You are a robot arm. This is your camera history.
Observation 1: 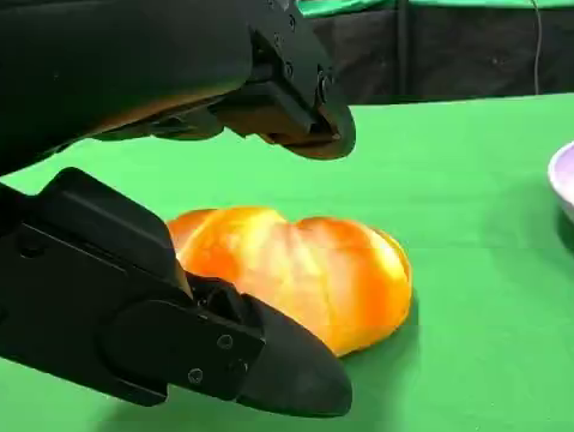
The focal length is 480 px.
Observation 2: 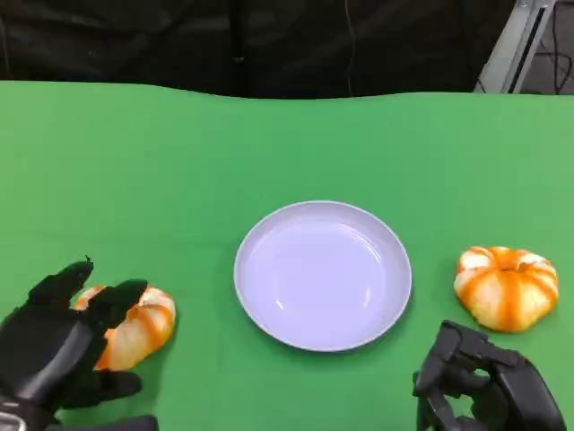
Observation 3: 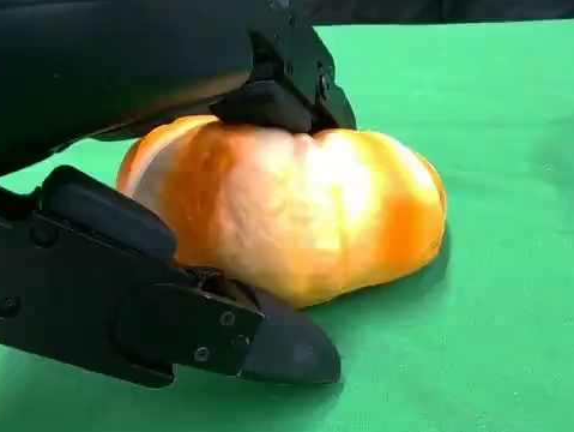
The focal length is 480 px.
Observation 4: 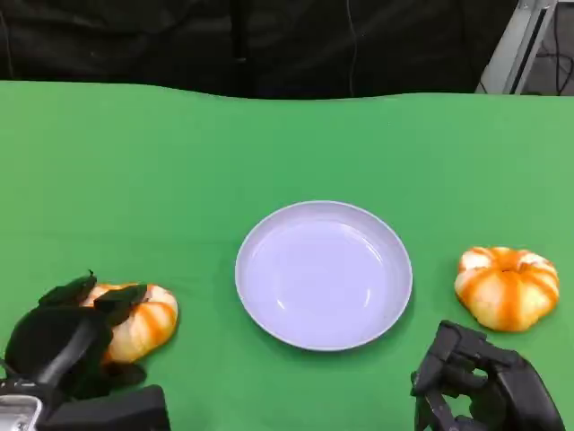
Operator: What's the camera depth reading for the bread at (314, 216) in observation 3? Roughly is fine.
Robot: Estimated at 12 centimetres.
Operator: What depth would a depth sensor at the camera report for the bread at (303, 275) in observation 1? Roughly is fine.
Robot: I'd say 15 centimetres.
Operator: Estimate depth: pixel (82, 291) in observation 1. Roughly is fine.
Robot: Looks like 8 centimetres.
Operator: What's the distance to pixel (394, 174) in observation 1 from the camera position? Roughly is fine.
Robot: 33 centimetres from the camera.
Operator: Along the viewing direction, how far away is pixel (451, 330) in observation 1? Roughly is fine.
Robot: It's roughly 18 centimetres from the lens.
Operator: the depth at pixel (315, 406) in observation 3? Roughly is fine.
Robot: Estimated at 12 centimetres.
